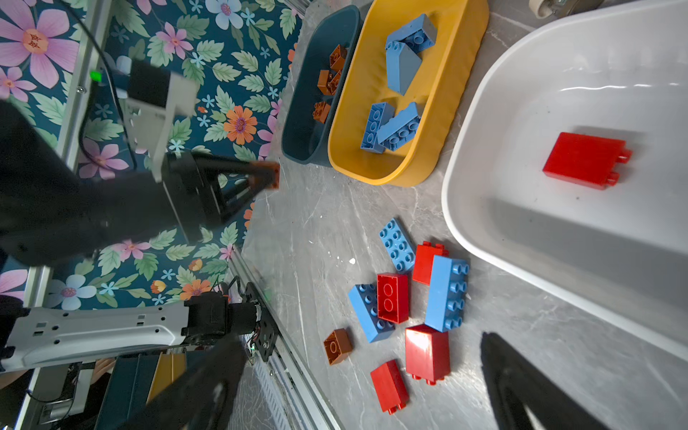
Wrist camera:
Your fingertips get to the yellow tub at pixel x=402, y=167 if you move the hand 5 cm right, 1 cm up and 17 cm forward.
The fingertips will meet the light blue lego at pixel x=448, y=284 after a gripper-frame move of 9 cm right, 7 cm down and 11 cm forward.
